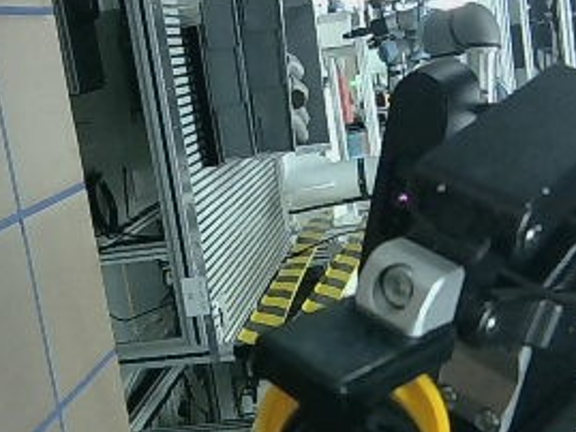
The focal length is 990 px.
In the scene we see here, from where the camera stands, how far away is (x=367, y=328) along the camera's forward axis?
0.205 m

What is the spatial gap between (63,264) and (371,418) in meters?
1.114

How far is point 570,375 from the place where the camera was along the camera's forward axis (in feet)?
0.834

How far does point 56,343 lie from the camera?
1.220 meters

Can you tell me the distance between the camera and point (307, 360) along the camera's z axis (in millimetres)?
191

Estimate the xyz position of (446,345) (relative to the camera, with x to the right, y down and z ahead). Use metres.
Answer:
(0.033, 0.027, 0.205)

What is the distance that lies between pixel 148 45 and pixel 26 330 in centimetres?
79.9

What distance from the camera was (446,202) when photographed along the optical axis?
8.36 inches

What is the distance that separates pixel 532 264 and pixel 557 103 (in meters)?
0.038

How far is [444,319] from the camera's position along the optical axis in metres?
0.207

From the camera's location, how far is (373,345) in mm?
198

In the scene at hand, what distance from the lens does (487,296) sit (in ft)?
0.707

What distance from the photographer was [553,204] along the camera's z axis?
8.34 inches

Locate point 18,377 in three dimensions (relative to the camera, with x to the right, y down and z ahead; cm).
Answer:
(-30.1, 18.0, 110.2)

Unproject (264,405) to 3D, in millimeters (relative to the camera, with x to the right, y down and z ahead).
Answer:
(-5, 38, 199)
